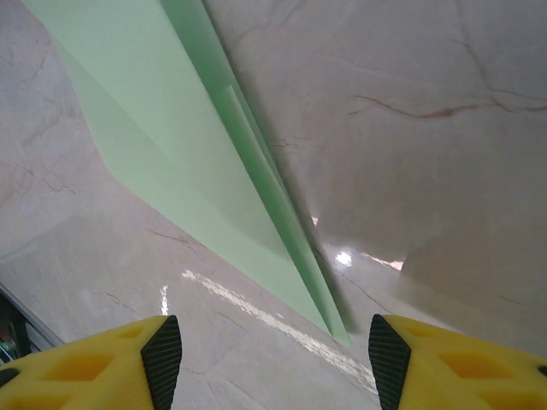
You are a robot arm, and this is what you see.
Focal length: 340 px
I'd like the distance from the camera to the plane seen at (x=197, y=171).
=> 5.3 inches.
Report the depth value at point (x=276, y=192).
=> 4.6 inches.
Depth of point (x=504, y=190) from the viewer?
=> 3.1 inches.
how far the plane seen at (x=197, y=171) from point (x=64, y=59)
=> 3.8 inches.
What's the front-to-back distance from point (x=397, y=169) to point (x=64, y=59), relative to the camera?
=> 2.9 inches.
Is it the case that point (x=175, y=96) is closer to the camera than point (x=126, y=351)?
=> No.
